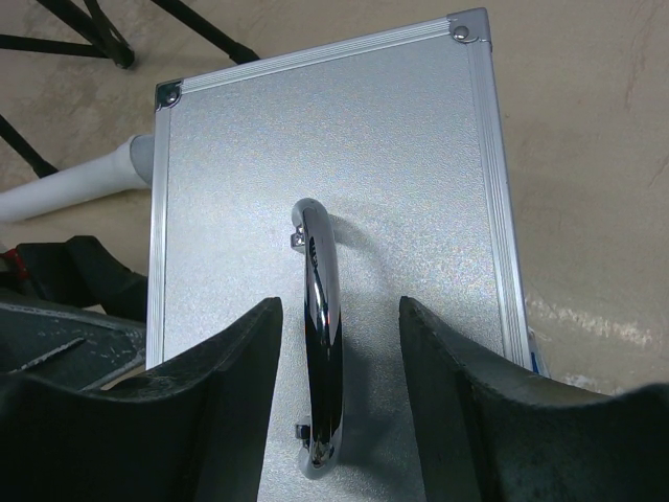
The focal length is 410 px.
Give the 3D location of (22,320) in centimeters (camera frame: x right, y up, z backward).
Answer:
(-14.5, -2.9, -18.4)

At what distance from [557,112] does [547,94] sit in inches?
0.65

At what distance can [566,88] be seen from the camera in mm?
303

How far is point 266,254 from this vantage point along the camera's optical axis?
0.171 meters

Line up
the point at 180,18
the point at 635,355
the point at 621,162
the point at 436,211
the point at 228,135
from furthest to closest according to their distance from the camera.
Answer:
the point at 180,18 → the point at 621,162 → the point at 635,355 → the point at 228,135 → the point at 436,211

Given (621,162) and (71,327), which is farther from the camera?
(621,162)

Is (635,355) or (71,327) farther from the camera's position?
(635,355)

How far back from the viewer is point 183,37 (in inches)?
16.23

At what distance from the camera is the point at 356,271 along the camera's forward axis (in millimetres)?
160

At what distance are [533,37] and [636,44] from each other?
7.0cm

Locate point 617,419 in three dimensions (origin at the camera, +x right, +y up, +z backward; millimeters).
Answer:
(25, -15, -37)

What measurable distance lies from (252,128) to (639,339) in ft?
0.893

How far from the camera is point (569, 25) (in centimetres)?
31.0

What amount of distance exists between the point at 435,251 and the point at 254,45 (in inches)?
12.96

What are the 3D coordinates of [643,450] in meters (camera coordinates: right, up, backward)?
(0.025, -0.016, -0.034)

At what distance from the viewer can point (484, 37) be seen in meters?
0.162

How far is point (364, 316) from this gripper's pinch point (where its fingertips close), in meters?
0.013

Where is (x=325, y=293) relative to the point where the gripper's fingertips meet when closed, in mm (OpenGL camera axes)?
(-4, 7, 27)

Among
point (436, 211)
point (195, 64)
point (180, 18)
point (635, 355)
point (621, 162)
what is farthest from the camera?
point (195, 64)

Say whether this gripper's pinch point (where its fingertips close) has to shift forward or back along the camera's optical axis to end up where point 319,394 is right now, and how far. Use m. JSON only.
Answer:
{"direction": "back", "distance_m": 0.025}

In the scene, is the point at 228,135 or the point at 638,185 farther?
the point at 638,185

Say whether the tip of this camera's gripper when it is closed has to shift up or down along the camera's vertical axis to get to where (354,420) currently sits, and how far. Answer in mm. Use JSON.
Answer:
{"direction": "down", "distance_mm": 42}

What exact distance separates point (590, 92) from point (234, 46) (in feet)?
0.947

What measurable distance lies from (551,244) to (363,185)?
0.188m

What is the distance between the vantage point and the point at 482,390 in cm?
6.6

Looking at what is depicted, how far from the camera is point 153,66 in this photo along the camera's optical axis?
417mm

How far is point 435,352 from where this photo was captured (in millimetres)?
94
